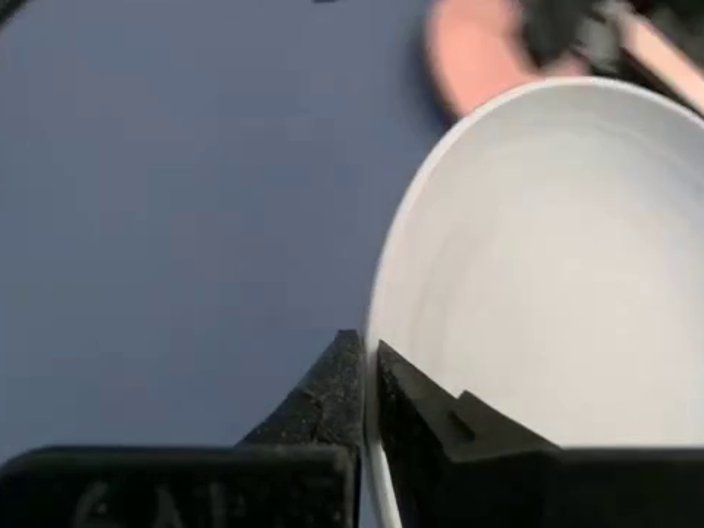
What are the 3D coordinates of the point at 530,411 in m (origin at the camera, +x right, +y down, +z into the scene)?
(0.055, 0.046, 0.152)

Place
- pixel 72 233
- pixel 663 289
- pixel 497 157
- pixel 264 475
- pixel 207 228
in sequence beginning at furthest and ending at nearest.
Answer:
1. pixel 207 228
2. pixel 72 233
3. pixel 663 289
4. pixel 497 157
5. pixel 264 475

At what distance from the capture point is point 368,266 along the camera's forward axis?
0.319 m

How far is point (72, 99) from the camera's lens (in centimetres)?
25.1

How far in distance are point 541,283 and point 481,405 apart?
9.8cm

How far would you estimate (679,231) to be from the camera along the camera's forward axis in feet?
0.594

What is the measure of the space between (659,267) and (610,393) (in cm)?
5.0

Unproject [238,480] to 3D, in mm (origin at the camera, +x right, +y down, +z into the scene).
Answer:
(-9, 17, 36)

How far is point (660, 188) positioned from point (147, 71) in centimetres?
26.8

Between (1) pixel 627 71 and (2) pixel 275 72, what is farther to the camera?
(1) pixel 627 71

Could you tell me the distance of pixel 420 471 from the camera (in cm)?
6.9

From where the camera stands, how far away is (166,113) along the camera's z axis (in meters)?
0.277

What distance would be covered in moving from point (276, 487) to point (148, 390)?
8.77 inches

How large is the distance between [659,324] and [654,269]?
0.065 feet

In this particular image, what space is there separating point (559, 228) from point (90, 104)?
0.245 metres

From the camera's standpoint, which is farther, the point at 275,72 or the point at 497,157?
the point at 275,72

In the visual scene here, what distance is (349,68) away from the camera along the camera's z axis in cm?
36.0

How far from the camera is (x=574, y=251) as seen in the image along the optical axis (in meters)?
0.166

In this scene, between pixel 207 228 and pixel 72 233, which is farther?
pixel 207 228

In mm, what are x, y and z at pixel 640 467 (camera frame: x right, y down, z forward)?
(22, 15, 37)

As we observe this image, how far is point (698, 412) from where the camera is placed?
6.85 inches

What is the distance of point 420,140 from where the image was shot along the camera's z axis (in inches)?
14.77

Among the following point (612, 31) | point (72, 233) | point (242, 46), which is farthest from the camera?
point (612, 31)
